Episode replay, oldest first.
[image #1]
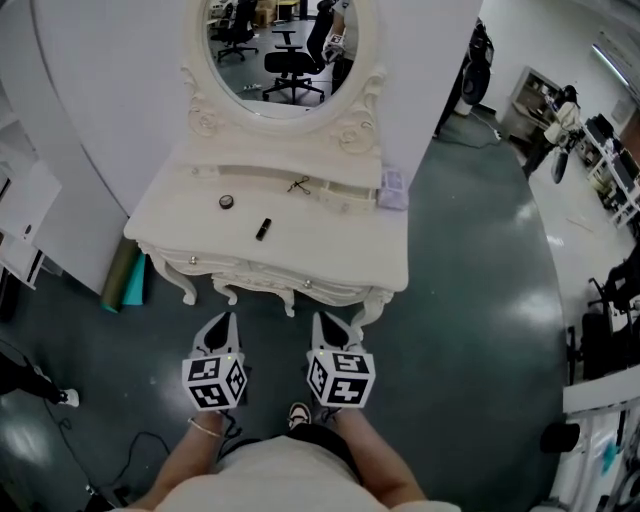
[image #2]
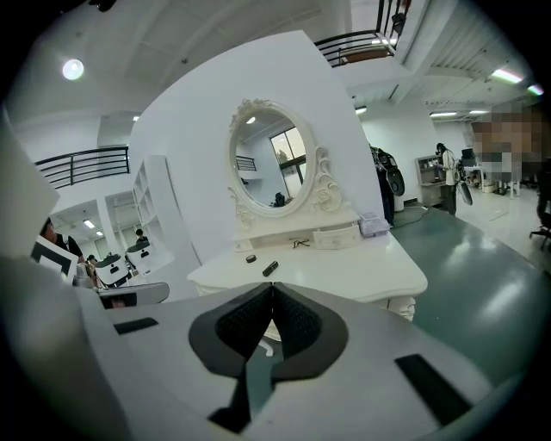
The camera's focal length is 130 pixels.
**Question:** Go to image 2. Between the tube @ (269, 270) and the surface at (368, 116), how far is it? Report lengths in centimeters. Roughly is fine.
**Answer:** The actual distance between the surface at (368, 116) and the tube @ (269, 270) is close to 390 cm.

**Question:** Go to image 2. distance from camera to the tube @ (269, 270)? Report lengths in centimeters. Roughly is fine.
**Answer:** In camera coordinates, the tube @ (269, 270) has a depth of 46 cm.

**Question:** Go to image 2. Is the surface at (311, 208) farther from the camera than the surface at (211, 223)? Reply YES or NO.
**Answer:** NO.

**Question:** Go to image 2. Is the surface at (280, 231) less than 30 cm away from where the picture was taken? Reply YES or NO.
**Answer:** NO.

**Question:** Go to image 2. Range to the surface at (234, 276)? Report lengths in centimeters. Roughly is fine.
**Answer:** In camera coordinates, the surface at (234, 276) has a depth of 52 cm.

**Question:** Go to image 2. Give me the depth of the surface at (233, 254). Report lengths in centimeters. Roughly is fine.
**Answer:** The depth at the surface at (233, 254) is 78 cm.

